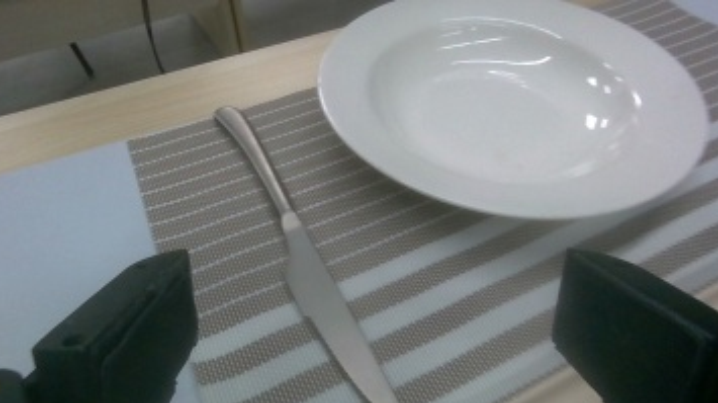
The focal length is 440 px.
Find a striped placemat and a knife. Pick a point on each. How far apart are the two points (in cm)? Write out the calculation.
Striped placemat: pixel (468, 274), depth ≈ 21.2 cm
Knife: pixel (318, 278), depth ≈ 21.1 cm
Difference across the image ≈ 7.2 cm
Depth difference = 21.2 − 21.1 = 0.1 cm
Straight-line distance = √(difference across the image² + depth difference²) = √(7.2² + 0.1²) = 7.2 cm
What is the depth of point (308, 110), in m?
0.29
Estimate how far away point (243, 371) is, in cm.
18.6
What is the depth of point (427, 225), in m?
0.23
